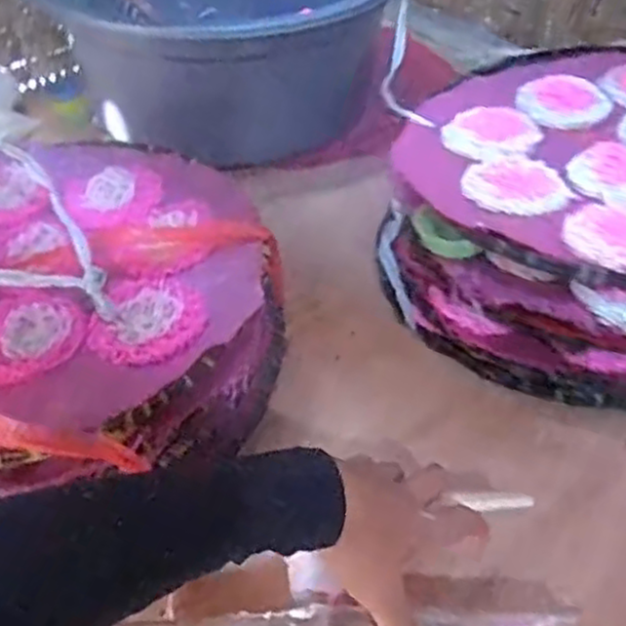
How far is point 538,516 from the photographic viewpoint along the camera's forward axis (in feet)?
1.70

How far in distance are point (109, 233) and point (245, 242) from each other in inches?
4.23

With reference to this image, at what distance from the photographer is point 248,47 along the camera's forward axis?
28.48 inches

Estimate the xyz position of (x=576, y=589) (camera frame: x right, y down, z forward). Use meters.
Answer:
(0.174, 0.182, 0.480)

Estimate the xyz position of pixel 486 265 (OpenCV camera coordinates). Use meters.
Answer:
(0.129, -0.035, 0.551)

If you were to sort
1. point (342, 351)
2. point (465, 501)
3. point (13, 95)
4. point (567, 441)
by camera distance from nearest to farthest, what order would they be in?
point (465, 501)
point (567, 441)
point (342, 351)
point (13, 95)

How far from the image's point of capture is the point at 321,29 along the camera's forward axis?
759 millimetres

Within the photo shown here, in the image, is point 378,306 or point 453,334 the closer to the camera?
point 453,334

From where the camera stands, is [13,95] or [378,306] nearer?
[378,306]

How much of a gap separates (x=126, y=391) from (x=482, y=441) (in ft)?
0.90

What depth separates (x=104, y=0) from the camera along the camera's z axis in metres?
0.92

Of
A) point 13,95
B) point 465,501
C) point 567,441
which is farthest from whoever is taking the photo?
point 13,95

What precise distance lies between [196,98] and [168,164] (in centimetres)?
13.9

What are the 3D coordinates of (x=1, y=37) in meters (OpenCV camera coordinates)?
(-0.476, -0.421, 1.137)

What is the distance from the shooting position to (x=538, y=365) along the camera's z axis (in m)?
0.55

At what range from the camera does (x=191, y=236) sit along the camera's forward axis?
551 millimetres

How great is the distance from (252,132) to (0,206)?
279 mm

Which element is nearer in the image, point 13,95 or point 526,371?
point 526,371

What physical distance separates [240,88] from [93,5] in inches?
11.85

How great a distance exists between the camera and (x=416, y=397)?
0.60 m

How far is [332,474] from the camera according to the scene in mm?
371

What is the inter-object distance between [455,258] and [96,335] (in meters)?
0.26

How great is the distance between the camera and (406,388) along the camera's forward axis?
60.8 cm
